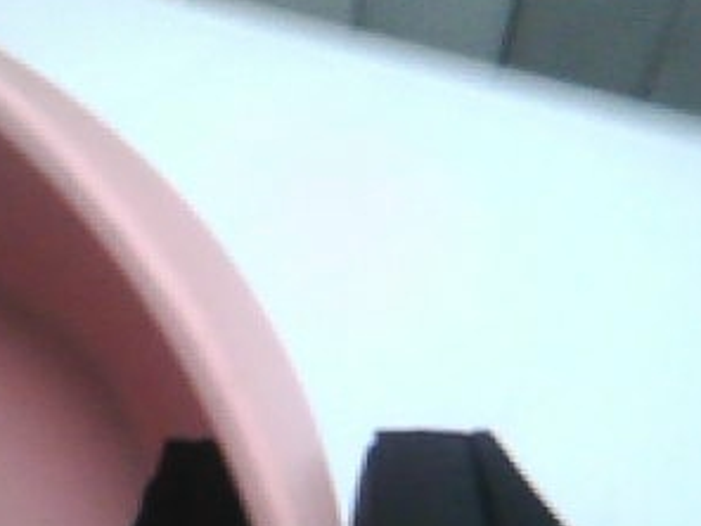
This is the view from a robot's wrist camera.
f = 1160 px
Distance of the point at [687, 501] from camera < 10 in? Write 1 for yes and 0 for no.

0

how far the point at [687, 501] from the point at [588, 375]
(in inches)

2.5 in

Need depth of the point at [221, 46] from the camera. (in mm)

652 mm

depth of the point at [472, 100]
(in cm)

62.7 cm

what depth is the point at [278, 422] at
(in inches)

3.7 in

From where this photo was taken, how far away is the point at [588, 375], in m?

0.440 m

